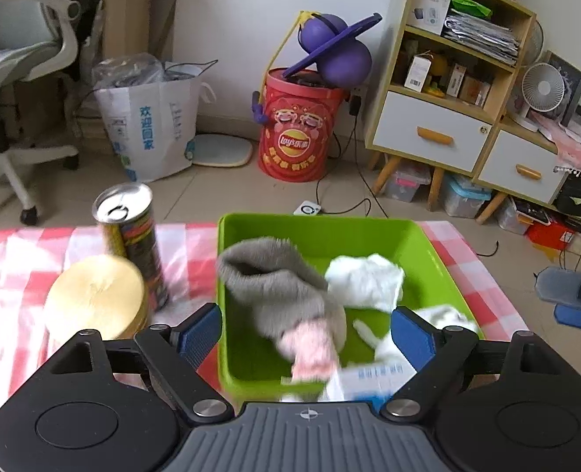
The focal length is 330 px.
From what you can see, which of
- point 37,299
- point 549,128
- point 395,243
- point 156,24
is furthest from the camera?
point 156,24

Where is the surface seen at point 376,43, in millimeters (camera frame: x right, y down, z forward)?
(282, -653, 945)

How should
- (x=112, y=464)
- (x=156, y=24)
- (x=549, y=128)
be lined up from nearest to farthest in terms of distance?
1. (x=112, y=464)
2. (x=549, y=128)
3. (x=156, y=24)

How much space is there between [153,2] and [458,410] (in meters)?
1.474

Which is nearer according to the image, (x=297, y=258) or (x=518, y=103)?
(x=297, y=258)

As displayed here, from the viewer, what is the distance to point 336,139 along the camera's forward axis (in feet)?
3.909

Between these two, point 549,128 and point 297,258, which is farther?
point 549,128

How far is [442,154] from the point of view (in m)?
0.944

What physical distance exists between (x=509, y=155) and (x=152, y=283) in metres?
1.092

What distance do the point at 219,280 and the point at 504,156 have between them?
1030 mm

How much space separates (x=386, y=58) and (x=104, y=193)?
2.881 ft

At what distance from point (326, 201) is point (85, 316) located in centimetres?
92.1

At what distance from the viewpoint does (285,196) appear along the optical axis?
1059mm

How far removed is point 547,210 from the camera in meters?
1.029

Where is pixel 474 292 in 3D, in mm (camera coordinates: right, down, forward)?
(262, 81, 412)

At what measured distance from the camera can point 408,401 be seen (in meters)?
0.060

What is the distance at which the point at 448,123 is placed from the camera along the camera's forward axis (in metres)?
0.876

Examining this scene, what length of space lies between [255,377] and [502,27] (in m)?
1.028

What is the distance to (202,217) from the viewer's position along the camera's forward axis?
0.934m

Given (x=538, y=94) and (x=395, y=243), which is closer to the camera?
(x=395, y=243)

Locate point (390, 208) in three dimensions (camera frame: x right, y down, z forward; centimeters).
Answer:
(34.2, -9.6, 108.9)

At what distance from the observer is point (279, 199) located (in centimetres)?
104.5

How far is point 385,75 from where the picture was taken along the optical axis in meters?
0.831
